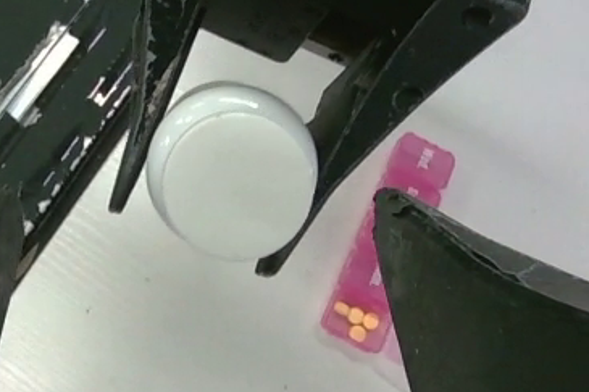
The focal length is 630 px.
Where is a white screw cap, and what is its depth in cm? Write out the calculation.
Location: (231, 157)
Opposite edges: (156, 132), (309, 209)
Size in the image = sqrt((309 - 156)^2 + (209 - 132)^2) = 171 px
Physical size: about 4.5 cm
Depth = focal length * physical size / size in the image = 630 * 4.5 / 171 = 16.6 cm
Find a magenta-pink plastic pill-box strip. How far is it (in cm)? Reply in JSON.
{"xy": [357, 315], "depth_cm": 39.3}
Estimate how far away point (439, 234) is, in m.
0.112
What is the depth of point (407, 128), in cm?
44.4
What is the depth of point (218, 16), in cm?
22.7
